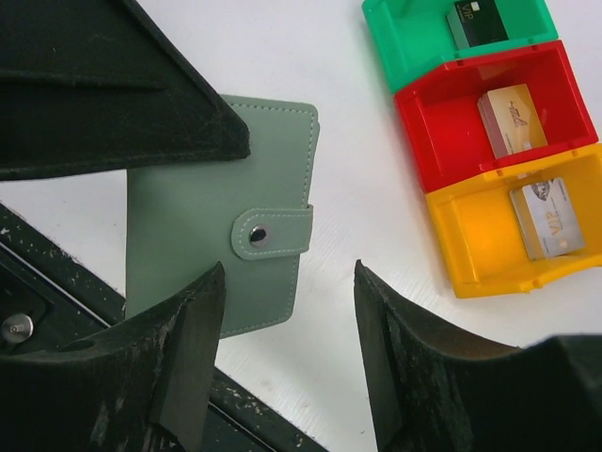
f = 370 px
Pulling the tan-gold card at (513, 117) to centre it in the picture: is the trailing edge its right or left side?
right
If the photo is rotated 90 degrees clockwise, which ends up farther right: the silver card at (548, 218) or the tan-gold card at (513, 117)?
the tan-gold card
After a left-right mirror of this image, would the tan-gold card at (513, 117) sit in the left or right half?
left
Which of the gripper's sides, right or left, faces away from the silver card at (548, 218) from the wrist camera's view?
left
